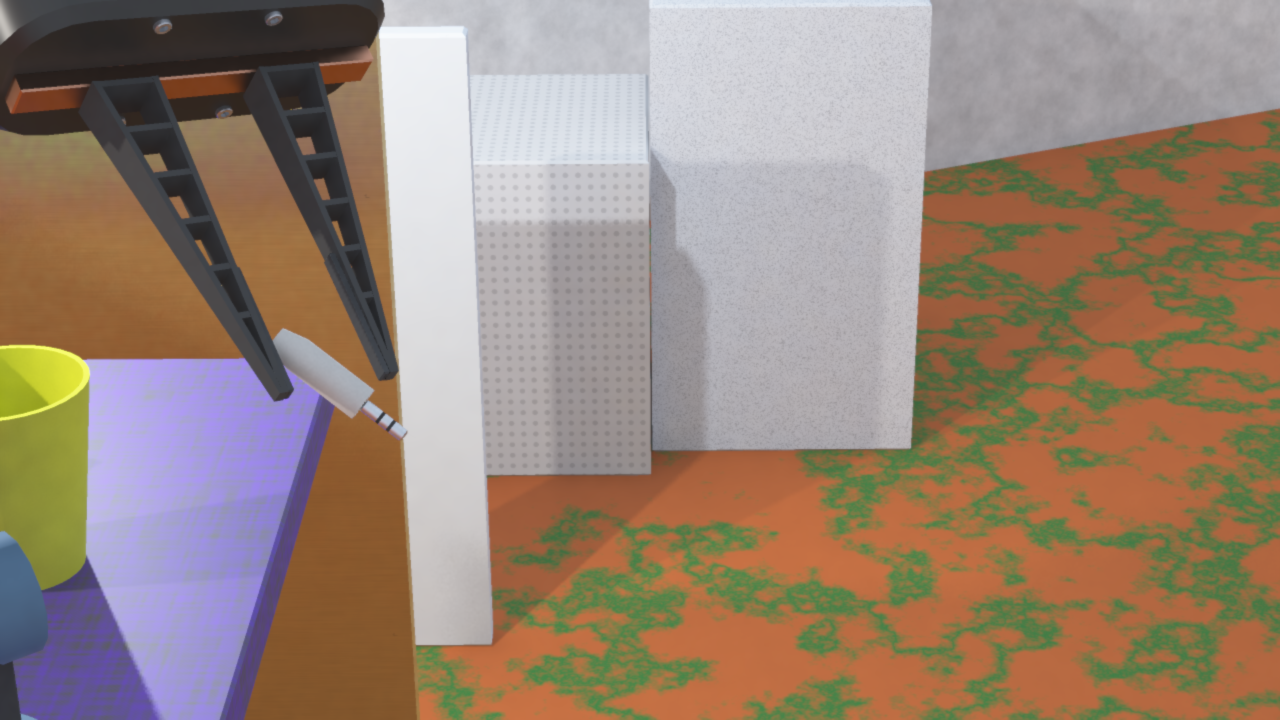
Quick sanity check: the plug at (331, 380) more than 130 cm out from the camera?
no
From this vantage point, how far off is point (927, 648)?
277.3 cm
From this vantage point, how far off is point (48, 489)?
109.2 cm
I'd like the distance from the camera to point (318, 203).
61.3 cm
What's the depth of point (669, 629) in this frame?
281.9 cm
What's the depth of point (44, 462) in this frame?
108.3 cm
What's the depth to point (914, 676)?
271.6 cm
